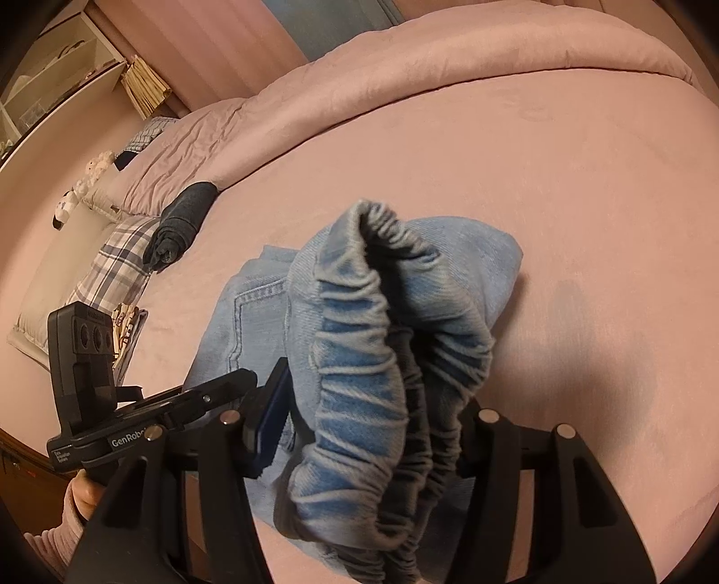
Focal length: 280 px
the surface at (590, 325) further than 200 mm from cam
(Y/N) N
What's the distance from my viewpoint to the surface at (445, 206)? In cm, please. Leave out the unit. 21.6
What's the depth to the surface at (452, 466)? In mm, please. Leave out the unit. 77
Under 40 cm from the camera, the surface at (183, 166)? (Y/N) N
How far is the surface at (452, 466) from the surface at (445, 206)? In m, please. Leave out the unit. 0.195
